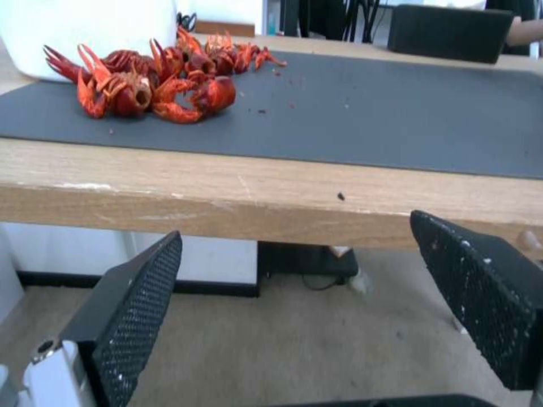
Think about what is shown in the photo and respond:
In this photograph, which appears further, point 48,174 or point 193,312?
point 193,312

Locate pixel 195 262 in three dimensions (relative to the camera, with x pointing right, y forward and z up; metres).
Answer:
(-0.291, 1.065, -0.153)

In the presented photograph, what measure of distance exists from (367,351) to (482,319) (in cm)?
99.6

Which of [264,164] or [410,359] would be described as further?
[410,359]

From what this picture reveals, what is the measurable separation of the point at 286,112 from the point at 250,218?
13.5 cm

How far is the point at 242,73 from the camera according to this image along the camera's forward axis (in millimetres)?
383

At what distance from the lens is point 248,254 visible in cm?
104.5

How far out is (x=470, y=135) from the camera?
26.3 centimetres

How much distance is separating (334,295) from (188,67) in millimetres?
970

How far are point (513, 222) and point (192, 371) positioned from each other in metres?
0.91

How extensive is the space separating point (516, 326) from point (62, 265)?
1332mm

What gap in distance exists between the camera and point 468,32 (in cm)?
60.3

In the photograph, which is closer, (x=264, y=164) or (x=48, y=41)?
(x=264, y=164)

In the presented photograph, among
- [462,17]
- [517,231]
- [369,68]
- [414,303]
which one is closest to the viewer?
[517,231]

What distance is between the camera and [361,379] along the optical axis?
2.956ft

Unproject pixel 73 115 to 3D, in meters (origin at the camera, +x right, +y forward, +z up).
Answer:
(-0.169, 0.232, 0.060)

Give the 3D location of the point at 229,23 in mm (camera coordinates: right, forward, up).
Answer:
(-105, 684, 349)

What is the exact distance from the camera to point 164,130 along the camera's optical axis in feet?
0.73

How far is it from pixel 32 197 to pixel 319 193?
17.3 centimetres

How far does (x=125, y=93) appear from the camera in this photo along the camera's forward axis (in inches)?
8.60

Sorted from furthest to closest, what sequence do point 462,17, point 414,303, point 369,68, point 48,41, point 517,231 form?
point 414,303 → point 462,17 → point 369,68 → point 48,41 → point 517,231

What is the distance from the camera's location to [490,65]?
599 millimetres

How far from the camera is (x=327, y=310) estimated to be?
1084mm
